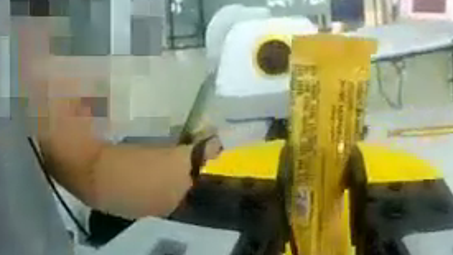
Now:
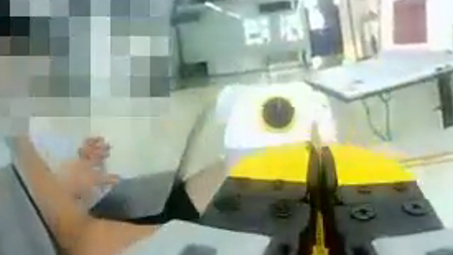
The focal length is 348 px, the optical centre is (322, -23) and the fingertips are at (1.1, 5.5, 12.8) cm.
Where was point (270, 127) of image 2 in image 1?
[264, 72]
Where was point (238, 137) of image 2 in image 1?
[230, 83]
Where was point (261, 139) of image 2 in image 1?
[253, 85]
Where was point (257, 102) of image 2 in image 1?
[253, 44]
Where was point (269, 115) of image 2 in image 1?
[264, 60]
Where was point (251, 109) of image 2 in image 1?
[246, 52]
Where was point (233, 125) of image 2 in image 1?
[225, 69]
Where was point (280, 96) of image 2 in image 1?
[278, 38]
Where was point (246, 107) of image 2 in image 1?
[241, 50]
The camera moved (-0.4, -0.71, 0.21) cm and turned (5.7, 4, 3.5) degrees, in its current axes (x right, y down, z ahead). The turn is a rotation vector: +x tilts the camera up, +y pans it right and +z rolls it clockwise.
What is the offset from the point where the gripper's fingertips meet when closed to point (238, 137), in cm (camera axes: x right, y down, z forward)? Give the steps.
In image 1: (230, 83)
Lens distortion: too large to triangulate
Depth by eye ≈ 20.9 cm
Right of the camera ≈ -5.6 cm
Down from the camera ≈ 10.7 cm
Offset = (right, down, depth) - fingertips = (-5.6, 10.7, 20.9) - (1.1, 5.5, 12.8) = (-6.7, 5.2, 8.1) cm
Between the fingers? no
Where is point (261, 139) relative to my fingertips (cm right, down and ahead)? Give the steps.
In image 1: (253, 85)
Lens distortion: too large to triangulate
Depth by eye ≈ 20.8 cm
Right of the camera ≈ -4.1 cm
Down from the camera ≈ 10.6 cm
Offset = (right, down, depth) - fingertips = (-4.1, 10.6, 20.8) - (1.1, 5.5, 12.8) = (-5.2, 5.1, 8.0) cm
Between the fingers? no
